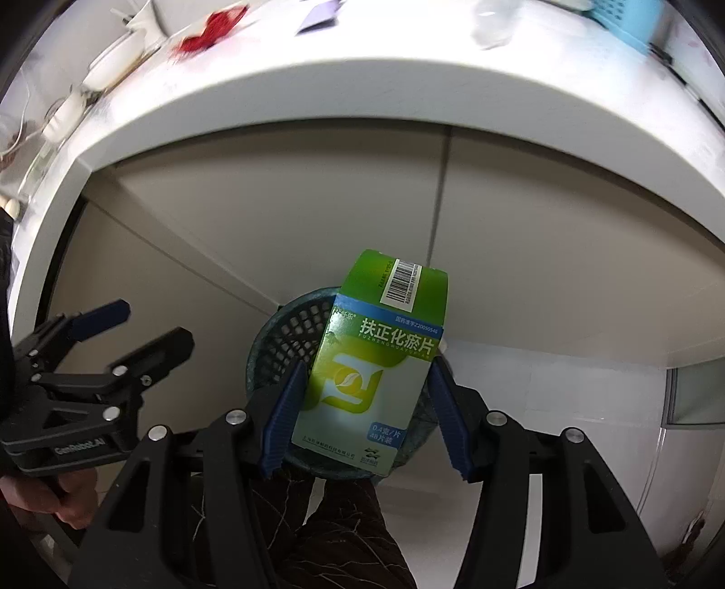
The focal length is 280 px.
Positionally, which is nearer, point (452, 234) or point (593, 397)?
point (452, 234)

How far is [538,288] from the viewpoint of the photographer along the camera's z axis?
1.008 ft

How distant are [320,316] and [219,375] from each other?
1.220ft

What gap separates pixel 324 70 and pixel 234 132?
4.27 inches

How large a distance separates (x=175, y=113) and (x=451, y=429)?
23.6 centimetres

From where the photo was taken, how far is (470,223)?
0.746ft

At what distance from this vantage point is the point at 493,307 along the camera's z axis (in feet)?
1.38

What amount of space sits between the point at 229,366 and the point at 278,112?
670 mm

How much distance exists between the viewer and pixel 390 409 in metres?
0.11

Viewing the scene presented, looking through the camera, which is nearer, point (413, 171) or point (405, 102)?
point (405, 102)

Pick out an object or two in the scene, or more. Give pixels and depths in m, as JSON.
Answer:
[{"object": "basket", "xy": [285, 335], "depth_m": 0.431}, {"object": "green medicine box", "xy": [380, 330], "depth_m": 0.114}]

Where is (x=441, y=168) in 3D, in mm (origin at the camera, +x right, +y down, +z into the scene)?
(50, -88, 175)

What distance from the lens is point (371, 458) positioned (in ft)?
0.35

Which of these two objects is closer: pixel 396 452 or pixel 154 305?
pixel 396 452

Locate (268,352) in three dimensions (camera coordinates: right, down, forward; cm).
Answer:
(-15.8, 8.9, 41.3)

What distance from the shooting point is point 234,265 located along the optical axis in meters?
0.54

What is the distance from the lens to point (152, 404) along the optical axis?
0.39 metres

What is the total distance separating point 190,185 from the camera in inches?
9.78
